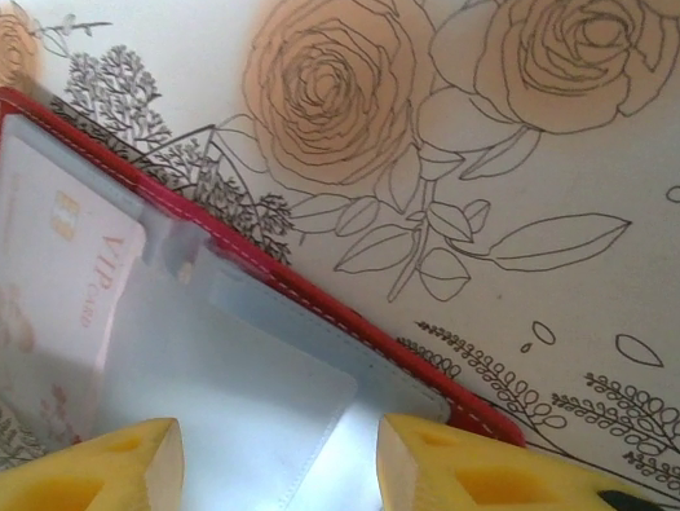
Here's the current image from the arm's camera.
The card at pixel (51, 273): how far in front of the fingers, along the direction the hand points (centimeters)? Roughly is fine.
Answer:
6 centimeters
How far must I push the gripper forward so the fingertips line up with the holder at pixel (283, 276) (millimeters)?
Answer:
27 millimeters
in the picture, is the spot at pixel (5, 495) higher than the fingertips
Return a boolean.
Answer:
false
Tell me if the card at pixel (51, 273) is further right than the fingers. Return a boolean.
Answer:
false
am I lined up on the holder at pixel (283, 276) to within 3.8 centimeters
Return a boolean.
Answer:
true
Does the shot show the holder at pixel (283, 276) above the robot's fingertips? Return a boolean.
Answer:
true
